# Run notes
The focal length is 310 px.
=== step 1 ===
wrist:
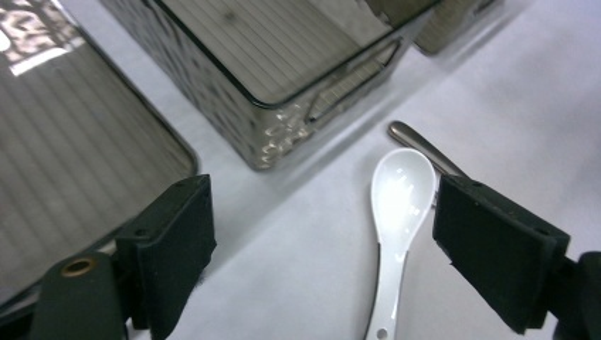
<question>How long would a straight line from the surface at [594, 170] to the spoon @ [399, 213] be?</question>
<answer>About 0.186 m, straight-line.</answer>
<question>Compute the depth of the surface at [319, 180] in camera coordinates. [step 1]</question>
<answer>Roughly 0.214 m from the viewpoint.</answer>
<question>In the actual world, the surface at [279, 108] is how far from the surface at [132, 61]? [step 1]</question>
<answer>Looks like 0.153 m.</answer>
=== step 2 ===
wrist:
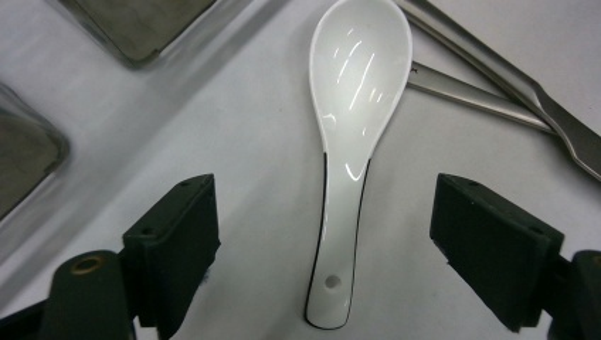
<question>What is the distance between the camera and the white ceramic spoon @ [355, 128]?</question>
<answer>About 0.139 m from the camera.</answer>
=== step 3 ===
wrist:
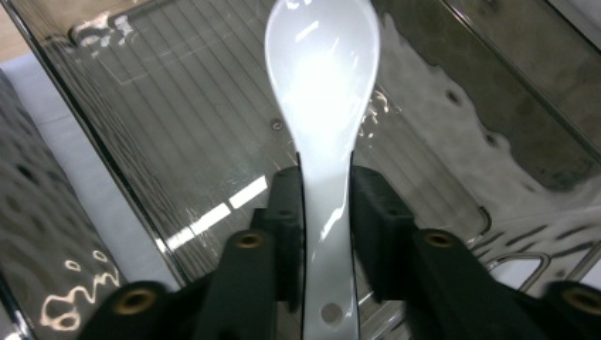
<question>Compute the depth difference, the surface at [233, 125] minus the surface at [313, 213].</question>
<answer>By about 0.096 m.</answer>
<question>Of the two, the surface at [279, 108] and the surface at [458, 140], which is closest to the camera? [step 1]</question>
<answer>Should be the surface at [279, 108].</answer>
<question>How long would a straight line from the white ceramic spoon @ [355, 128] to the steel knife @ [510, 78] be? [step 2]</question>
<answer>Around 0.076 m.</answer>
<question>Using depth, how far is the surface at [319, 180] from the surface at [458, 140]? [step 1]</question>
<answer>roughly 0.123 m</answer>
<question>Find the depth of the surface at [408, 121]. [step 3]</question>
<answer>Maybe 0.201 m.</answer>
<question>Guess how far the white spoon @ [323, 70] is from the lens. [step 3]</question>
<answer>0.093 m, roughly.</answer>
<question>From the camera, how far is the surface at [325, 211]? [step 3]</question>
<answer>Roughly 0.092 m from the viewpoint.</answer>
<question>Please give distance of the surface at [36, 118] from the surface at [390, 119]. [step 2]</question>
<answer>They're about 0.152 m apart.</answer>
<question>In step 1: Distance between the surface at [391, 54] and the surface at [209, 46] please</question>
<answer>The distance is about 0.140 m.</answer>
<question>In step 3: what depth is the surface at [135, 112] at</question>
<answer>About 0.182 m.</answer>
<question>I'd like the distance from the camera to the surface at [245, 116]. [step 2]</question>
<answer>I'd say 0.137 m.</answer>
